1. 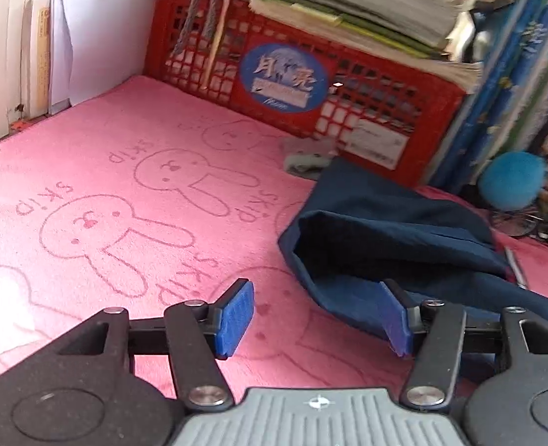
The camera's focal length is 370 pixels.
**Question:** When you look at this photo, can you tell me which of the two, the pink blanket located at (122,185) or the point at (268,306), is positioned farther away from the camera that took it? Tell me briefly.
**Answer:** The farther one is the pink blanket located at (122,185).

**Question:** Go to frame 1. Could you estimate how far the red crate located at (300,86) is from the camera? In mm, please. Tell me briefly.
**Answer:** Depth: 381 millimeters.

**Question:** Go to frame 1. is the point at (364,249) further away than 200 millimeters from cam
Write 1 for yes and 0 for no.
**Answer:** 1

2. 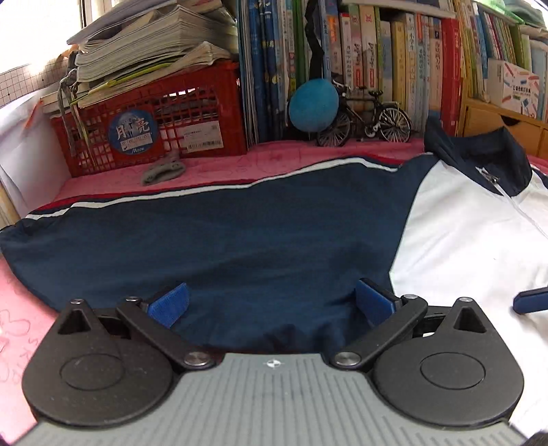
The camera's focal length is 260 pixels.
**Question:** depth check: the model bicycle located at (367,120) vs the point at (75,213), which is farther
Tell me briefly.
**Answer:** Farther: the model bicycle located at (367,120)

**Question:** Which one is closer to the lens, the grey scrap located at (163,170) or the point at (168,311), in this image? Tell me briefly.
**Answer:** the point at (168,311)

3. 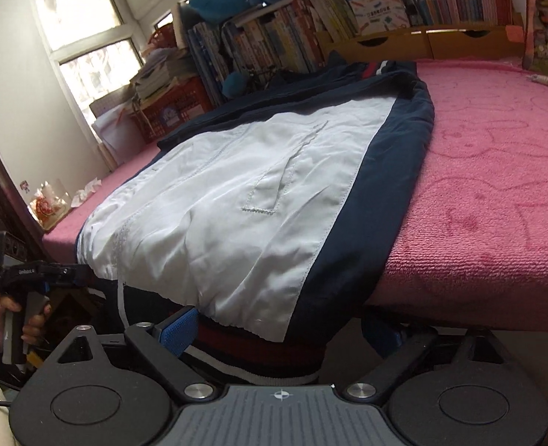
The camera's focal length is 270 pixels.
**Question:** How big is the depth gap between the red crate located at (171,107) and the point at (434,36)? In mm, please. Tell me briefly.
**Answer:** The red crate located at (171,107) is farther by 411 millimeters.

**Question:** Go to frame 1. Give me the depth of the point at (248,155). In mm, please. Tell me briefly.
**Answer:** It's about 350 millimeters away.

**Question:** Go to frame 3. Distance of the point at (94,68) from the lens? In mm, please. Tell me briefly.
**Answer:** It's about 780 millimeters away.

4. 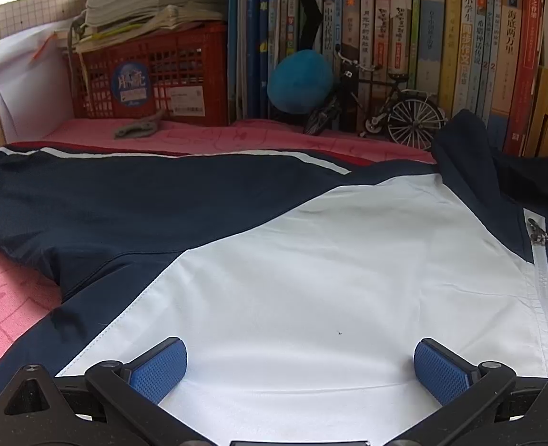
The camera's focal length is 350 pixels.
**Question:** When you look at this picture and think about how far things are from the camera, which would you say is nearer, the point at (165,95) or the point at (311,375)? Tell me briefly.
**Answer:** The point at (311,375) is closest.

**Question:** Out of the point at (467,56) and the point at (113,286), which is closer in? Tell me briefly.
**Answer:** The point at (113,286) is closer to the camera.

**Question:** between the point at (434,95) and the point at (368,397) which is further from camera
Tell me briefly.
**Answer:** The point at (434,95) sits farther back.

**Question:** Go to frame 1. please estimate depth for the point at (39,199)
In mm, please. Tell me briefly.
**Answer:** Somewhere near 230 millimeters.

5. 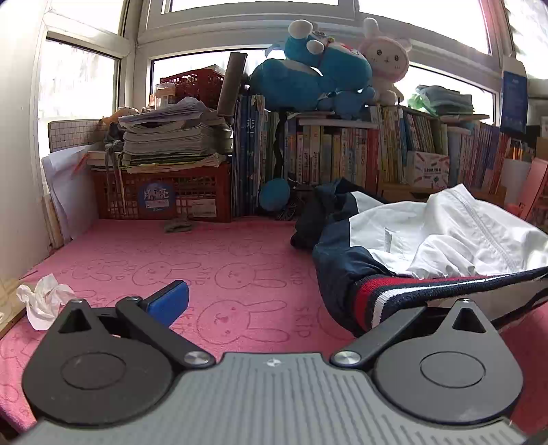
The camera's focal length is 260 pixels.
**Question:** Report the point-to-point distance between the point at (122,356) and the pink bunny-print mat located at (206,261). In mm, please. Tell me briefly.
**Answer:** 358 millimeters

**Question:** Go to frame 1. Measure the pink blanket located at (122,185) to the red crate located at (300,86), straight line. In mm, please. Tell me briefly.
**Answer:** 220 millimeters

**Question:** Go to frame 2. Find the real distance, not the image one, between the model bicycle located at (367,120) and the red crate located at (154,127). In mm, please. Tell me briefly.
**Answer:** Estimated: 325 millimeters.

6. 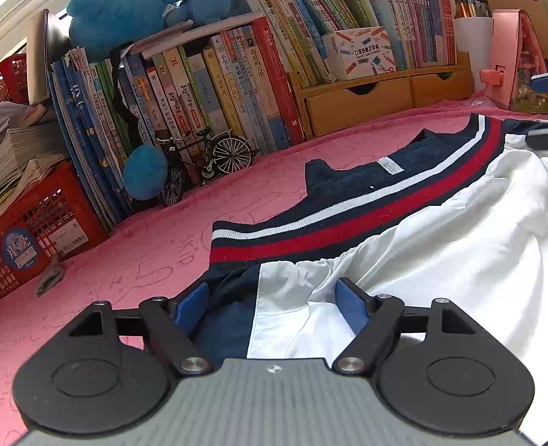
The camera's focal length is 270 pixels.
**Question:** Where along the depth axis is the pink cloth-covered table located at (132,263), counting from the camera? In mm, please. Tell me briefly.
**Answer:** Around 265 millimeters.

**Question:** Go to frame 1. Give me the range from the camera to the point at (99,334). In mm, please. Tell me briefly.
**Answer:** The point at (99,334) sits about 87 millimeters away.

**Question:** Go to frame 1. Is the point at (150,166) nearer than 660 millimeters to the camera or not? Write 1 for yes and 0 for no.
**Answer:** 1

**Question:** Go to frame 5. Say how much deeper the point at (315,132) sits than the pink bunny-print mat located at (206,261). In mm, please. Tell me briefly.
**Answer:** That's about 178 millimeters.

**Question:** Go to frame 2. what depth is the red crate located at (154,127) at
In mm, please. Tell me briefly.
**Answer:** 344 millimeters from the camera.

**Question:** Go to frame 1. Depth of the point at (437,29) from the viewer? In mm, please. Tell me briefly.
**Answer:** It's roughly 254 millimeters from the lens.

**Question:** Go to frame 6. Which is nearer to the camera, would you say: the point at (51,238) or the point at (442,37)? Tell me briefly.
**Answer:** The point at (51,238) is the nearer one.

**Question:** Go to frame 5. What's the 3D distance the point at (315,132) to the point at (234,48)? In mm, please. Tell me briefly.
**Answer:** My estimate is 392 millimeters.

